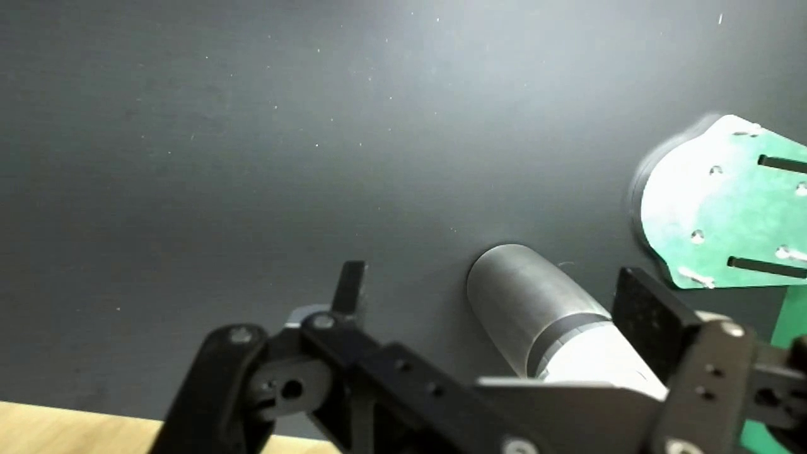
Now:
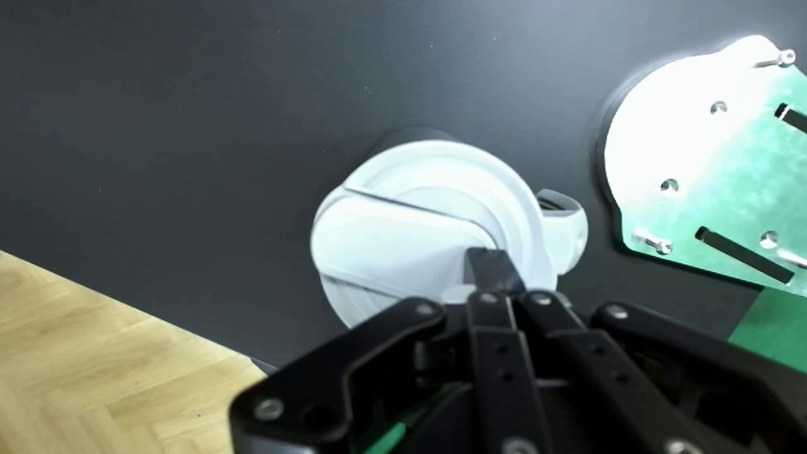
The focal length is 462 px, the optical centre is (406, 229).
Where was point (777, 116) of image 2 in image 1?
[759, 164]
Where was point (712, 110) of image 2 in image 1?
[711, 172]
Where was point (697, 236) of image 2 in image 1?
[729, 264]
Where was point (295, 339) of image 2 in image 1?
hidden
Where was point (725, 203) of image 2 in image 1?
[742, 235]
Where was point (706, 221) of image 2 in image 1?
[732, 251]
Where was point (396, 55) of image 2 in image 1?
[468, 200]
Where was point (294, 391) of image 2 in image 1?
on the gripper
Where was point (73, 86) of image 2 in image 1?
[235, 292]
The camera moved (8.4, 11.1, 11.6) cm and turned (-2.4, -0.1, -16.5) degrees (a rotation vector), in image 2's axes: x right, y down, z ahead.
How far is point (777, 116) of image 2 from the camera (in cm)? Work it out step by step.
Same point in image 1: (759, 164)
Lens distortion: small
With the camera's turn undone = (759, 164) rotated by (2.4, 0.1, 16.5) degrees = (768, 248)
Disparity in y = 248 - 116 = 132 px
Pixels from centre = 248 - 229 = 19 px
Depth = (focal length * move down - pixels from centre * move ahead) / disparity = (462 * 11.1 - 19 * 11.6) / 132 = (5128.2 - 220.4) / 132 = 4907.8 / 132 = 37.2 cm
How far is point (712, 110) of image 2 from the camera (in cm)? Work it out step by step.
Same point in image 1: (711, 172)
Lens distortion: small
With the camera's turn undone = (711, 172) rotated by (2.4, 0.1, 16.5) degrees = (719, 242)
Disparity in y = 242 - 110 = 132 px
Pixels from centre = 242 - 229 = 13 px
Depth = (focal length * move down - pixels from centre * move ahead) / disparity = (462 * 11.1 - 13 * 11.6) / 132 = (5128.2 - 150.8) / 132 = 4977.4 / 132 = 37.7 cm
